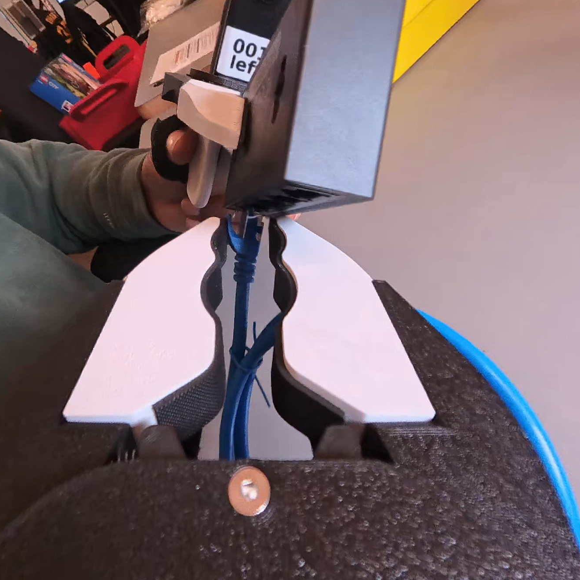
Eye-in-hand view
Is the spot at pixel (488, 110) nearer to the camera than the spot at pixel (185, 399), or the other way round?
the spot at pixel (185, 399)
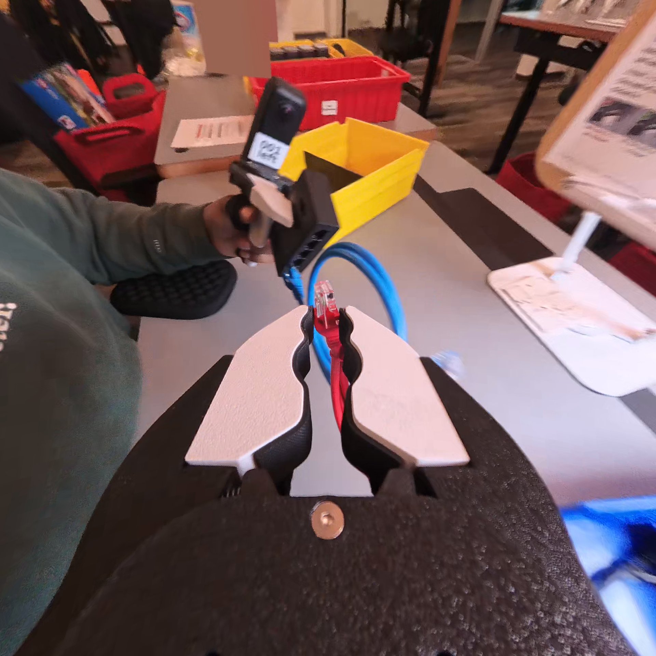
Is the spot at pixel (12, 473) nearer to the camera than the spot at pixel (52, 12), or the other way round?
the spot at pixel (12, 473)
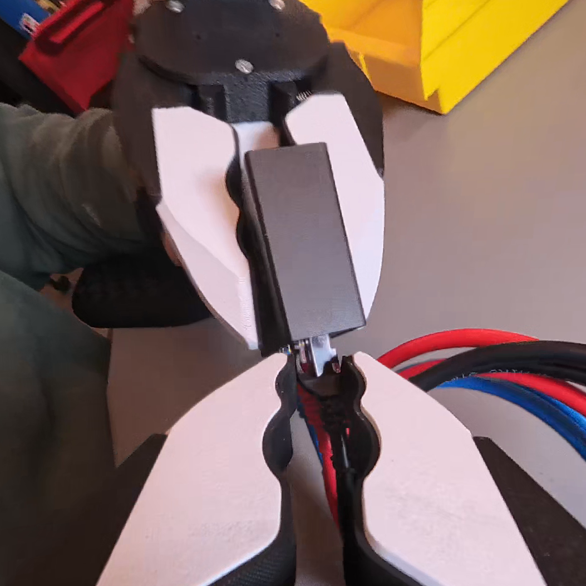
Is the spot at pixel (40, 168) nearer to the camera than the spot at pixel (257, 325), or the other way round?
the spot at pixel (257, 325)
